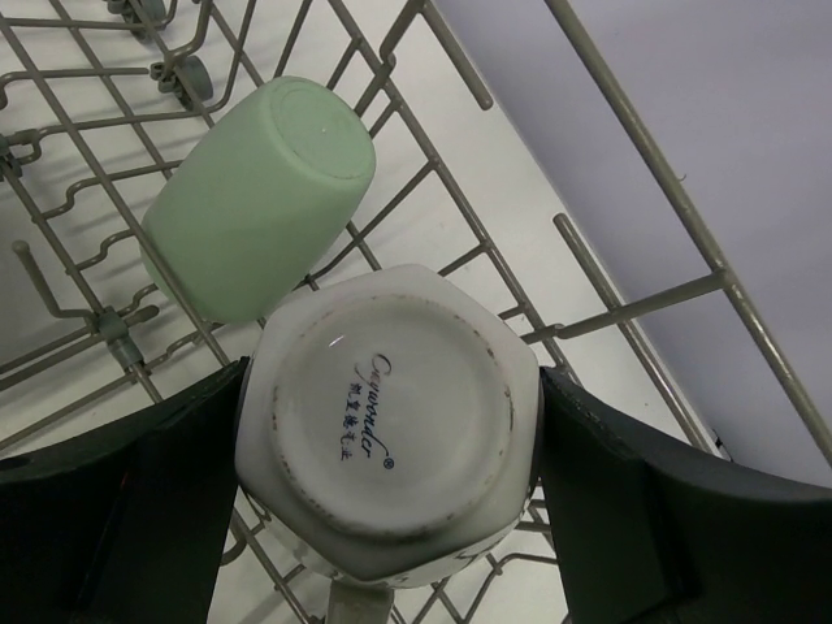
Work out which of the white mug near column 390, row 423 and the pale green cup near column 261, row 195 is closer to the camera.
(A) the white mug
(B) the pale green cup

A

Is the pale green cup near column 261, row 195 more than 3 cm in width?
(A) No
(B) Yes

B

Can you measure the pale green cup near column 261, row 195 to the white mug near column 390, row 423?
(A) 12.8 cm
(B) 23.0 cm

A

